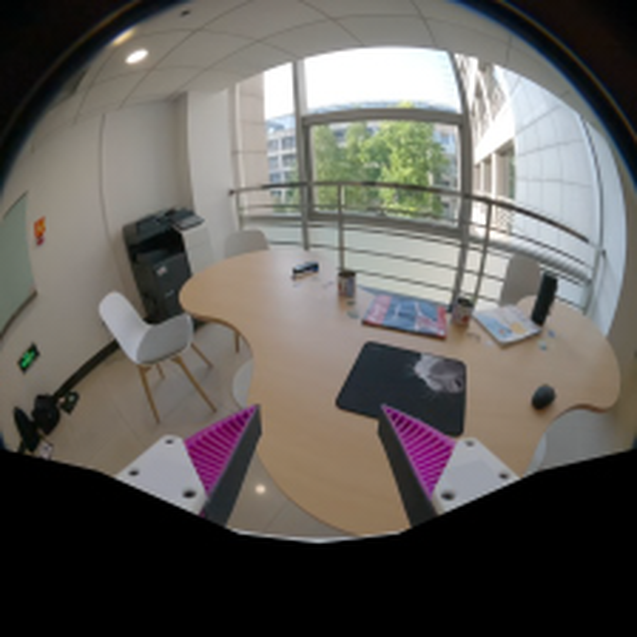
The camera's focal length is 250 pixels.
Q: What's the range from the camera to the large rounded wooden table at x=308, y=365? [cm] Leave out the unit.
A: 63.9
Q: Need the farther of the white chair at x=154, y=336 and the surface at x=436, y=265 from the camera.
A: surface at x=436, y=265
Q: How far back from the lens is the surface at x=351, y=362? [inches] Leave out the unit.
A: 25.2
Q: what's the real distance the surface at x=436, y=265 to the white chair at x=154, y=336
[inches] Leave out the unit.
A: 84.1
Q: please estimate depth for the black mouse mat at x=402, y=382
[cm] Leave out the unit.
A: 56.2
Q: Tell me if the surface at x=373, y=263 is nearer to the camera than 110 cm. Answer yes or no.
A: No.
